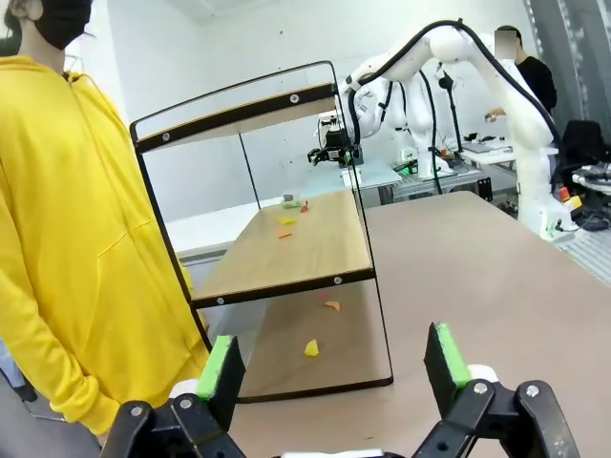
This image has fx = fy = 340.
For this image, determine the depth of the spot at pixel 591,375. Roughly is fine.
28 cm

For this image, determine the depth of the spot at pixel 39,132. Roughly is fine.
35 cm

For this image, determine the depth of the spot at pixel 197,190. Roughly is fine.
250 cm

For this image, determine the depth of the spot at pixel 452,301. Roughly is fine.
51 cm

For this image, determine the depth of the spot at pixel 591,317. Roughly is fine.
36 cm

